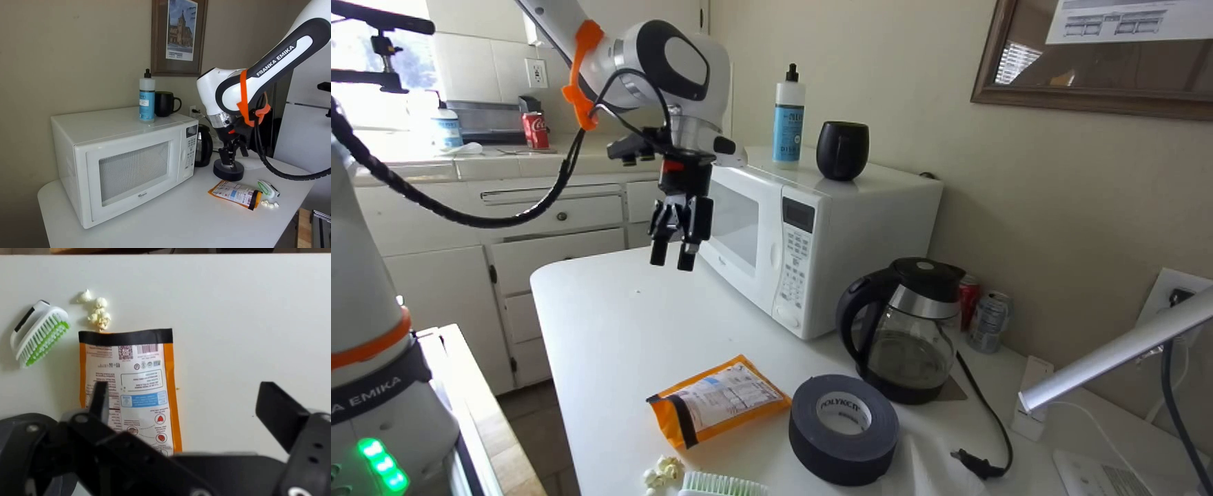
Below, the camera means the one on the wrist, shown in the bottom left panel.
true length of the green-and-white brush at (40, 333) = 10.2 cm
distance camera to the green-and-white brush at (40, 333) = 39.4 cm
